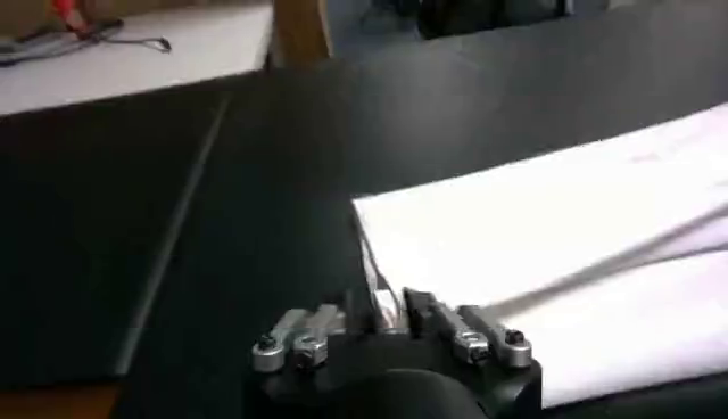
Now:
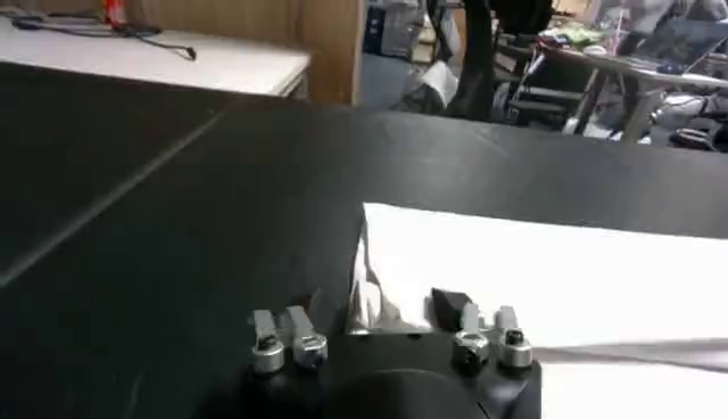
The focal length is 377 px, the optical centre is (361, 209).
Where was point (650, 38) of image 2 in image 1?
out of view
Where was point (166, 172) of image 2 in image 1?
[205, 182]
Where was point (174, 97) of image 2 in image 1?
[174, 103]
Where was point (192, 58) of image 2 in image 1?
[167, 49]
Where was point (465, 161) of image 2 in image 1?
[446, 89]
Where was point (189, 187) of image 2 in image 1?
[229, 190]
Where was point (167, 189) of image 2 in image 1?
[214, 197]
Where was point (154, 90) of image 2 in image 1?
[153, 101]
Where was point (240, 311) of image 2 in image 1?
[308, 276]
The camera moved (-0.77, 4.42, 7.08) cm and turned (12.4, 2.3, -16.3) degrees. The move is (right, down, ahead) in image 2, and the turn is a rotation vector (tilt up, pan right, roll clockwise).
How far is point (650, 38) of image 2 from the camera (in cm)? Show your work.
In image 1: out of view, so can't triangulate
Depth by eye ≈ 181.0 cm
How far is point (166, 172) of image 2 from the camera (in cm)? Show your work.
In image 1: (205, 182)
Lens distortion: small
With the camera's turn undone = (205, 182) rotated by (-12.4, -2.3, 16.3) degrees = (190, 217)
Disparity in y = 217 - 172 = 45 px
Pixels from centre = 217 - 209 = 8 px
Depth = (focal length * move down - pixels from centre * move ahead) / disparity = (377 * 4.42 - 8 * 7.08) / 45 = (1666.34 - 56.64) / 45 = 1609.7 / 45 = 35.8 cm
